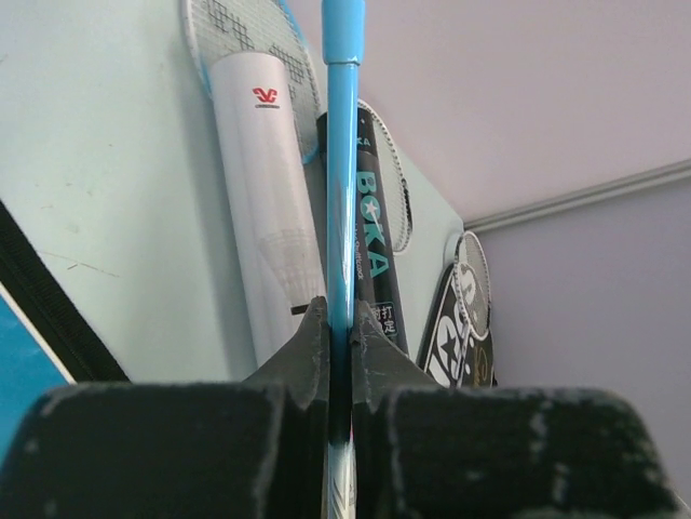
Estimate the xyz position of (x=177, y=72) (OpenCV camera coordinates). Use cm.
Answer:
(-14.4, -15.9, 35.1)

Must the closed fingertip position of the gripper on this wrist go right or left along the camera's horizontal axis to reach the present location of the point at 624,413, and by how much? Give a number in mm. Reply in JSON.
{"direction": "right", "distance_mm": 24}

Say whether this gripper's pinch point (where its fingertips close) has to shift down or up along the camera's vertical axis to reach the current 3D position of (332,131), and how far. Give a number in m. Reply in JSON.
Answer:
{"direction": "up", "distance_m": 0.050}

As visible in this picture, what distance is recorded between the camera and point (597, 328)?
31.22 inches

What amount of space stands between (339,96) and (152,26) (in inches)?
12.73

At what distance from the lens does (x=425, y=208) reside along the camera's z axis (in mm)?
769

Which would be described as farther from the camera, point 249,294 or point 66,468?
point 249,294

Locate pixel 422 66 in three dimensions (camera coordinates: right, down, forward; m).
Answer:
(0.104, -0.278, 0.595)

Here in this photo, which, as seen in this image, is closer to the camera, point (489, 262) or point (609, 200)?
point (609, 200)

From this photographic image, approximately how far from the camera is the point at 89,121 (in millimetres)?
278

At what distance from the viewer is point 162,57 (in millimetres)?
341

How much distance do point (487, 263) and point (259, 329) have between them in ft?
2.45

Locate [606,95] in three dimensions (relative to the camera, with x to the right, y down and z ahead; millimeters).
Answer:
(392, -255, 637)

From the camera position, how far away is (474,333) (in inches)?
31.05

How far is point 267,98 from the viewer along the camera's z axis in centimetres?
33.1

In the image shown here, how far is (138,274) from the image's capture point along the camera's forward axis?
28.5 cm

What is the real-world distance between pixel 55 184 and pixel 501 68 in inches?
22.45

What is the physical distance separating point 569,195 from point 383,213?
0.60m

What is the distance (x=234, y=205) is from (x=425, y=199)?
50.6cm

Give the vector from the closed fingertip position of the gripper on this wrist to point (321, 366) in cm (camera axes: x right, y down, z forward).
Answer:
(-0.4, 0.4, -5.9)

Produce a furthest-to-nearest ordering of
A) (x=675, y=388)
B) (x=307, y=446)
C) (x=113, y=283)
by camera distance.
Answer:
(x=675, y=388) → (x=113, y=283) → (x=307, y=446)

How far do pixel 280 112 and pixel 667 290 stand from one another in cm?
77.0

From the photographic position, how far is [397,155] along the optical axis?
70.3 cm

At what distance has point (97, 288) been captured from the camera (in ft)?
0.85

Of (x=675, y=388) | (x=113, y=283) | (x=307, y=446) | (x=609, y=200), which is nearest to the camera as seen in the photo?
(x=307, y=446)

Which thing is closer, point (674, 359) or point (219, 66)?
point (219, 66)

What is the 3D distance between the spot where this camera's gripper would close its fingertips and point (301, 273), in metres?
0.18
